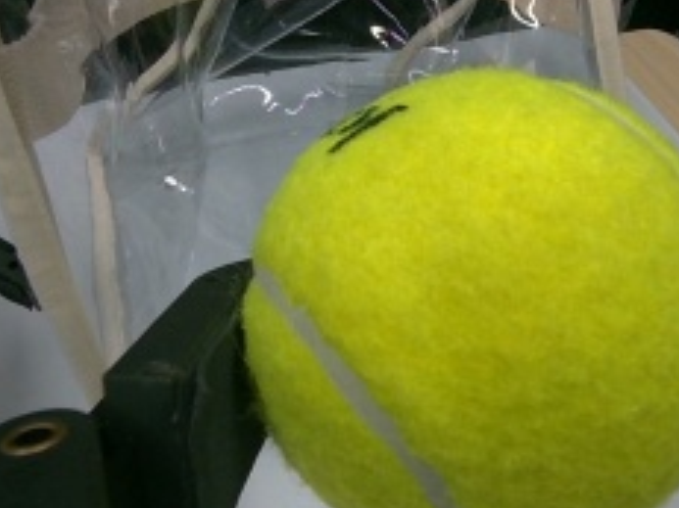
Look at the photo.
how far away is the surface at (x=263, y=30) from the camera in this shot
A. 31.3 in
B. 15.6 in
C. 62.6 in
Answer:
B. 15.6 in
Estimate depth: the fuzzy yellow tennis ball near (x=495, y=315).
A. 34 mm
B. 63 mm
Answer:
B. 63 mm
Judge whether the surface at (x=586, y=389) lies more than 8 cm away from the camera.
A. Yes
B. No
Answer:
B. No
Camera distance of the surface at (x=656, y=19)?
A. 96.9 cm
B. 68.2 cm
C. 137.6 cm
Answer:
C. 137.6 cm
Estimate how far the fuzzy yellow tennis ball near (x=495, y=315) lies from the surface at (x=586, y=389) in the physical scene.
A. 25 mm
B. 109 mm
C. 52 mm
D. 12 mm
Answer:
D. 12 mm
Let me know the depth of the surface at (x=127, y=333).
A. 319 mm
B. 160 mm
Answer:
A. 319 mm
